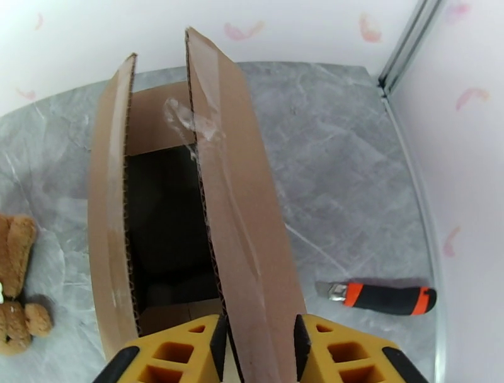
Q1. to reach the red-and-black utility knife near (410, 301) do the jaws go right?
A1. yes

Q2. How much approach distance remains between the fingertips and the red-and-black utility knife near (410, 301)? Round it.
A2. 13 cm

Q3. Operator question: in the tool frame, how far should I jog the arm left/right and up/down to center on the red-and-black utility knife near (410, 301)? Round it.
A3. right by 19 cm / down by 17 cm

